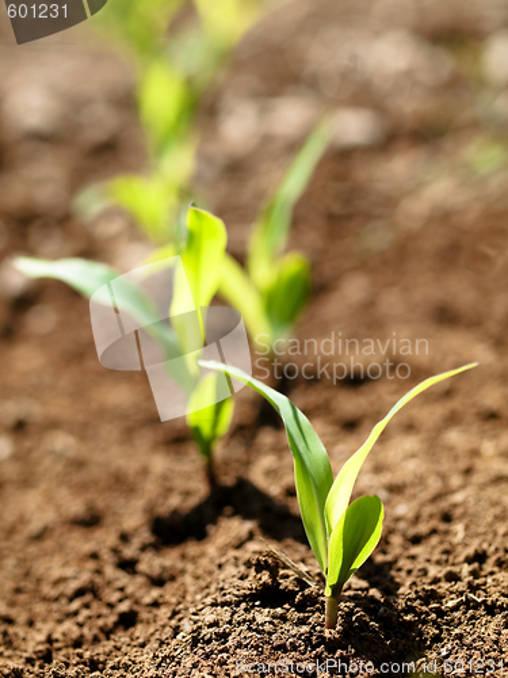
### The green leaf at (302,459) — how wide is it in reality in millimeters? No need to be exact. Say it as you would aloud.
eleven millimetres

### camera to the young corn plant at (175,335) distance pls
In millimeters, please. No need to be exact. Say it as you would aloud.
three hundred thirty millimetres

### What's the grasp width for the seedling sprout at (327,494) in millimeters? No need to be exact. Say it as you would aloud.
eighty-two millimetres

### How much distance lies between the green leaf at (302,459) and the young corn plant at (175,335), point to point in millimeters? No need to be exact. Say it as you would aloud.
ninety millimetres

